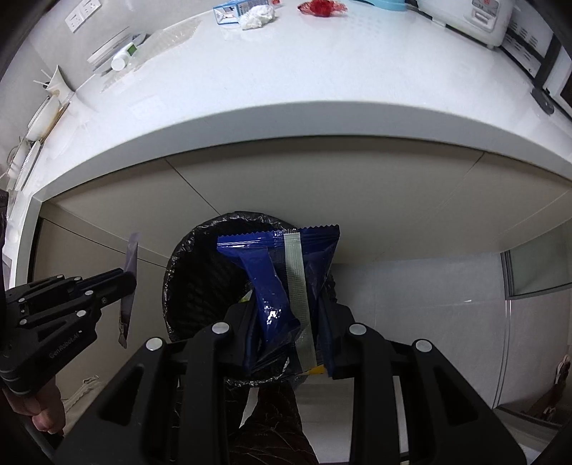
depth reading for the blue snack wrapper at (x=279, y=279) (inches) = 4.0
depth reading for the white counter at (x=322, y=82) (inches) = 5.6
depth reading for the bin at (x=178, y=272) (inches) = 13.4
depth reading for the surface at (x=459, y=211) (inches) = 13.1
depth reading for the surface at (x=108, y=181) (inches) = 9.7
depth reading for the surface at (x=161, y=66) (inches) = 8.2
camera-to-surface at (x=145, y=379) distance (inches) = 1.7
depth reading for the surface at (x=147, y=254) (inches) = 26.7
